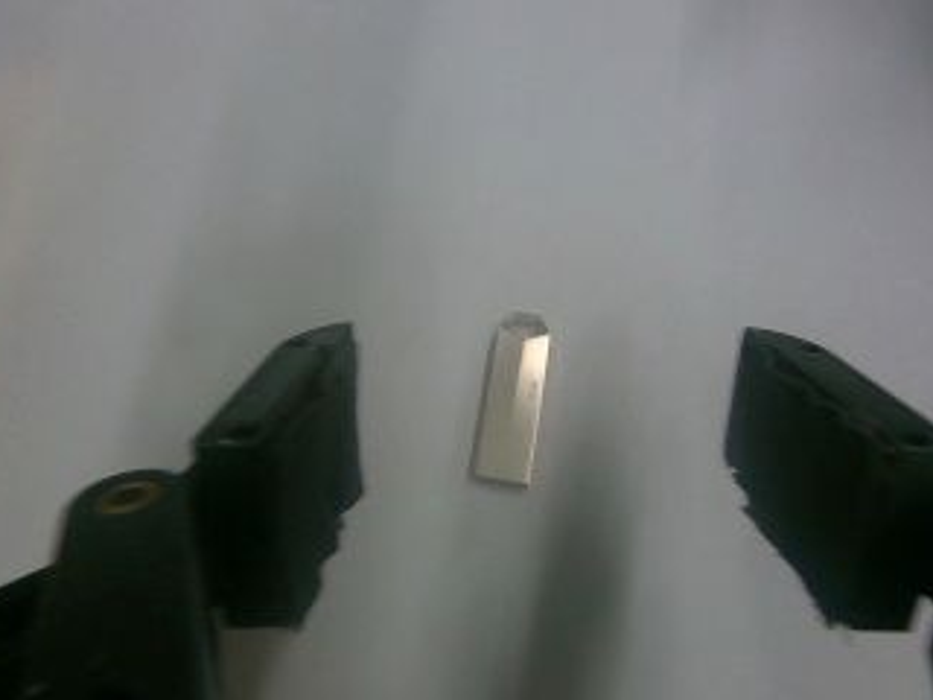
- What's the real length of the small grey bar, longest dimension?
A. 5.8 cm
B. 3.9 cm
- B
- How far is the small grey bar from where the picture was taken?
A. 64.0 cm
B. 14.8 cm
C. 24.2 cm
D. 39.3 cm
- B
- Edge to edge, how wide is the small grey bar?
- 1.3 cm.
